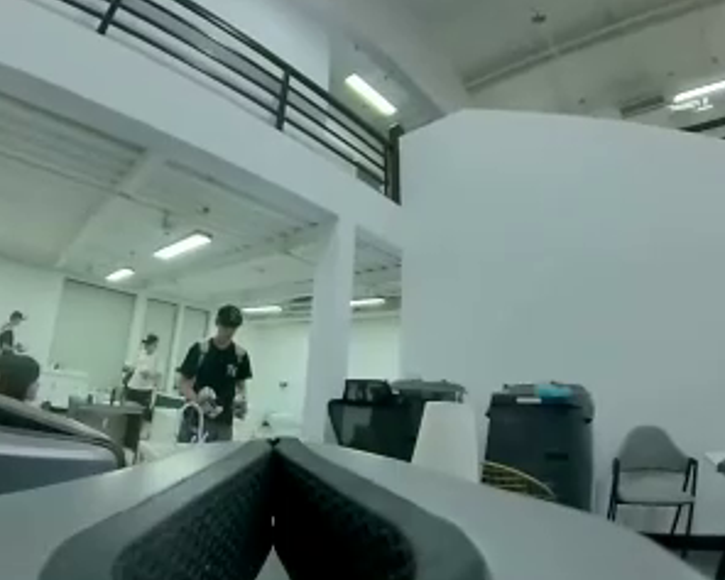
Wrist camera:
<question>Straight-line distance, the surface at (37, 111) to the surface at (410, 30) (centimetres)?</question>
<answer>Approx. 487.5 cm</answer>
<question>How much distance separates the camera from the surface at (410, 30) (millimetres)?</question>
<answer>Approx. 4681 mm</answer>
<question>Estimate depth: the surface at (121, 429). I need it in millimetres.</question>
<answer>Approx. 3382 mm</answer>
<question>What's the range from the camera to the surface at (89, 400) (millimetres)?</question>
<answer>Approx. 3151 mm</answer>
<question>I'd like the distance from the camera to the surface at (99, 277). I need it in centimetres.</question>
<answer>Approx. 519.1 cm</answer>
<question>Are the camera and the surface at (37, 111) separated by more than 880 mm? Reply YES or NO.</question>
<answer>YES</answer>
